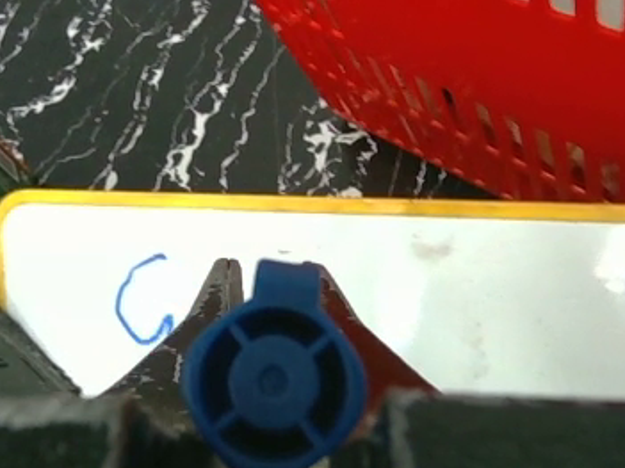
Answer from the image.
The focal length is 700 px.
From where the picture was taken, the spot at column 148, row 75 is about fifty-four centimetres away.
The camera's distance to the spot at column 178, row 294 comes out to twenty-seven centimetres.
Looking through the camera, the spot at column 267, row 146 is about forty-seven centimetres away.
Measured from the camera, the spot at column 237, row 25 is fifty-four centimetres away.
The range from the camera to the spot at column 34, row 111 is fifty-seven centimetres.
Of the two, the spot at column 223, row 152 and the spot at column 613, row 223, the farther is the spot at column 223, row 152.
